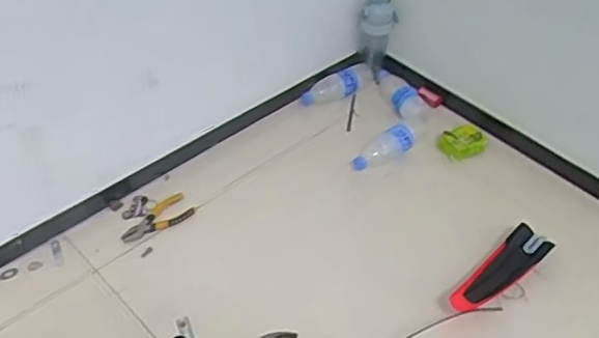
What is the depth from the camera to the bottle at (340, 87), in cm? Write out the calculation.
Edges: (299, 101), (371, 73)
Real size across the line of sight: about 19.4 cm
Size in the image = sqrt((371 - 299)^2 + (101 - 73)^2) = 77 px
Focal length: about 630 px
Distance from the camera = focal length * real size / size in the image = 630 * 19.4 / 77 = 158.7 cm
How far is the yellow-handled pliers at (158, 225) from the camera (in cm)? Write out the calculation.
Edges: (120, 238), (196, 209)
Real size across the line of sight: about 16.9 cm
Size in the image = sqrt((196 - 120)^2 + (238 - 209)^2) = 81 px
Distance from the camera = focal length * real size / size in the image = 630 * 16.9 / 81 = 131.4 cm
